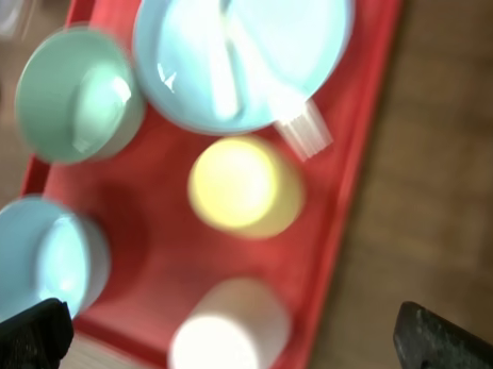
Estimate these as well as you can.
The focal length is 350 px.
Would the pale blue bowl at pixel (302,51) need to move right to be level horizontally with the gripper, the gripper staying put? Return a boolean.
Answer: false
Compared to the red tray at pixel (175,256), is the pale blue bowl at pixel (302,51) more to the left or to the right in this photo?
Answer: right
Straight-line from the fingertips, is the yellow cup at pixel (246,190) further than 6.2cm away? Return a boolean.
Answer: true
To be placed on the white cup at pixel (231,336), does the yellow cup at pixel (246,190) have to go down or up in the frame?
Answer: down
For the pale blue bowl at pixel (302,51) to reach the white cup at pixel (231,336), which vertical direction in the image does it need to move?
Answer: down
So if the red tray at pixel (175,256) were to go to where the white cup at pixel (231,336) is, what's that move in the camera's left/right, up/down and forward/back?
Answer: right by 5.0cm, down by 2.7cm, back by 10.4cm
